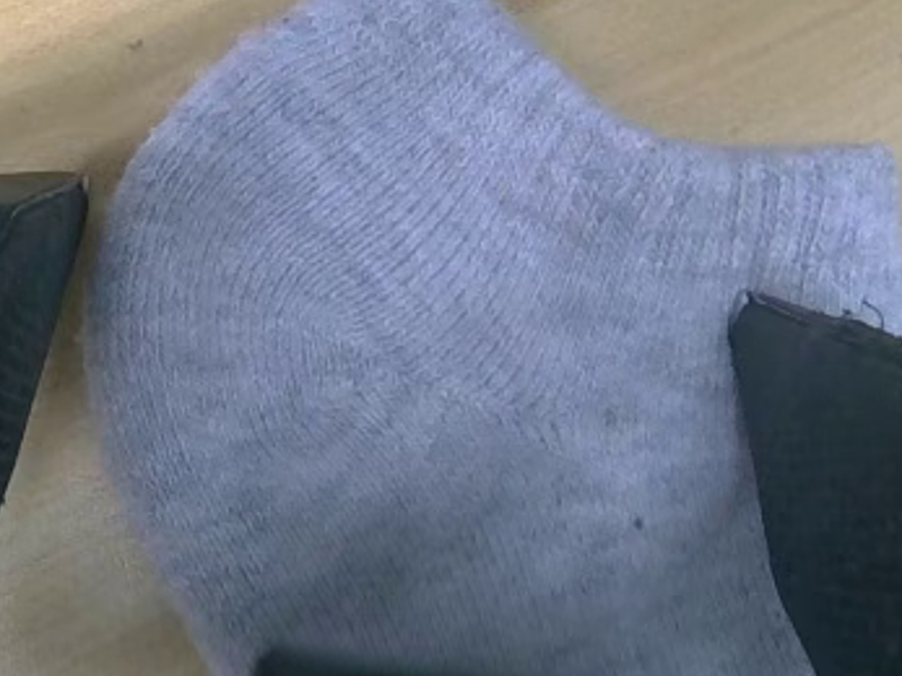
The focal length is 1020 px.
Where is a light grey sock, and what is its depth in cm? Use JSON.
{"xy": [409, 310], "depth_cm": 10.4}
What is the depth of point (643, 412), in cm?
10.4
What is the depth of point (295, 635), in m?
0.094
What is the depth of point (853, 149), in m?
0.124
